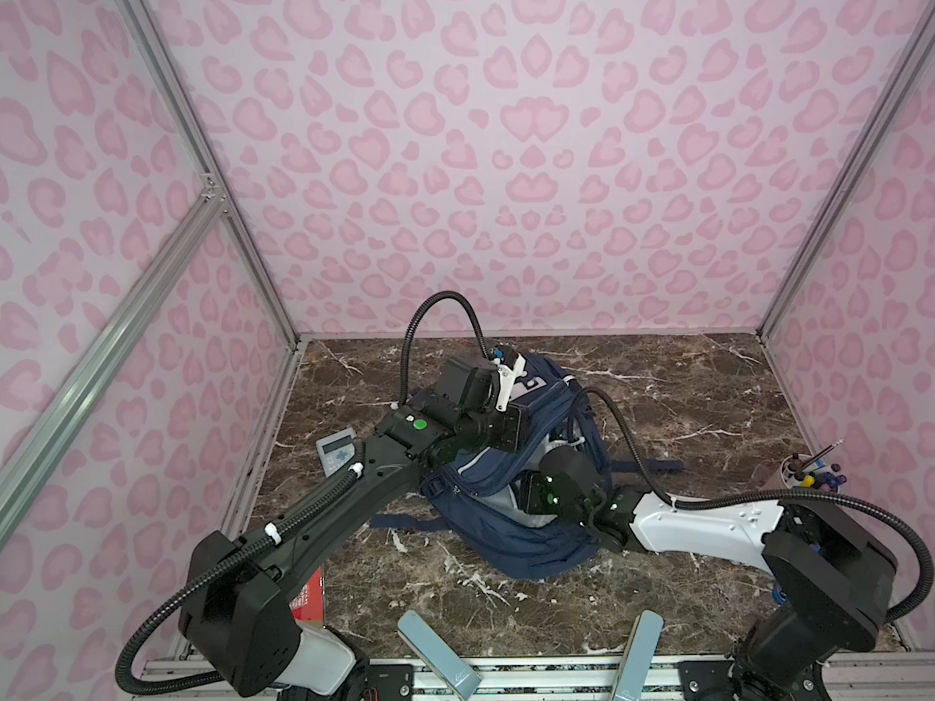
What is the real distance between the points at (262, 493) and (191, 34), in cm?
78.7
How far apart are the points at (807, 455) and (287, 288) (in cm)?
112.6
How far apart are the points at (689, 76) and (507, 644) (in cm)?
98.3
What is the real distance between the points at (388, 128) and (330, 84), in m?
0.113
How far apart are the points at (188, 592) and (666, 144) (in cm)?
97.6
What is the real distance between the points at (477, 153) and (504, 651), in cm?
87.1
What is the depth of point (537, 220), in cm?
104.1
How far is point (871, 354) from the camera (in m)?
0.934
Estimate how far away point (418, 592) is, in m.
0.846
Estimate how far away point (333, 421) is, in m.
1.072
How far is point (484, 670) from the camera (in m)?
0.783
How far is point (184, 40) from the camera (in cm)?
78.7
